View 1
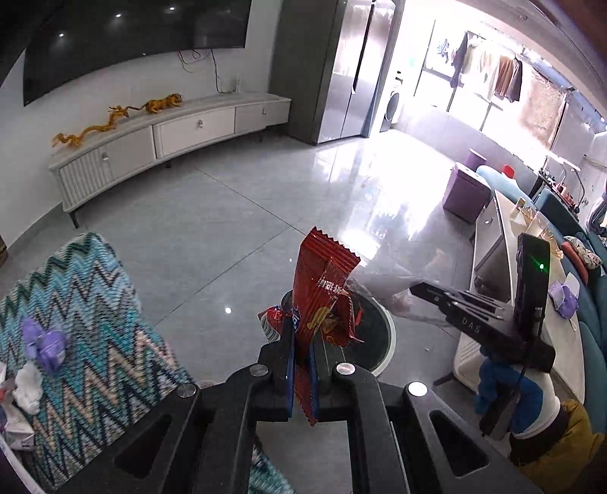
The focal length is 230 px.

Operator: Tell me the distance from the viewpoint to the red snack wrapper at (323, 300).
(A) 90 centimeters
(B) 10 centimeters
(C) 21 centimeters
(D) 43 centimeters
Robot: (B)
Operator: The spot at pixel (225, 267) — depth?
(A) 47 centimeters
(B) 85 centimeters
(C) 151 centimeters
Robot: (B)
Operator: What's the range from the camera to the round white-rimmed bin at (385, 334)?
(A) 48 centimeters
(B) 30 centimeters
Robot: (A)
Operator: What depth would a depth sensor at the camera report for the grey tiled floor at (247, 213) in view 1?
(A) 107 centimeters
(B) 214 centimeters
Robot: (A)
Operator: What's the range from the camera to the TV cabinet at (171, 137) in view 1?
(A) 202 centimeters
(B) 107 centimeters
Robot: (B)
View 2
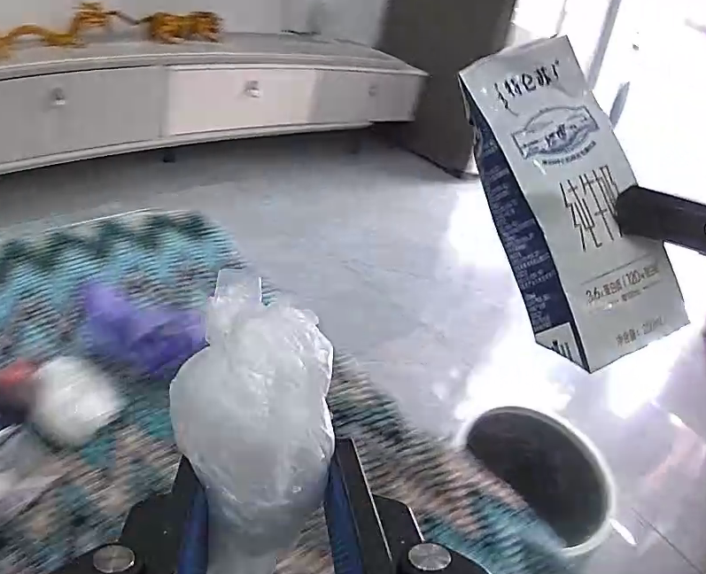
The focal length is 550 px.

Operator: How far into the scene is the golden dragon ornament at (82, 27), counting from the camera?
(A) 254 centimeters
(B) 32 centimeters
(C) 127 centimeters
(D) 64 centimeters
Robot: (C)
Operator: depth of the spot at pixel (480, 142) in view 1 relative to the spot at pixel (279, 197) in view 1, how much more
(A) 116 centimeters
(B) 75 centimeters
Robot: (A)
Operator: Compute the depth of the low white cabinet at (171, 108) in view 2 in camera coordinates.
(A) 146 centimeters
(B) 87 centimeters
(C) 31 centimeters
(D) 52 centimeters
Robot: (A)
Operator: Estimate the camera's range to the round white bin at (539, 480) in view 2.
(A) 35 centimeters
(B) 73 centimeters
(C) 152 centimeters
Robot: (B)
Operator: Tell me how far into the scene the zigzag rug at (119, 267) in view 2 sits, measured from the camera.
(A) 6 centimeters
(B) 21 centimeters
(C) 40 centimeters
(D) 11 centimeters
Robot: (C)
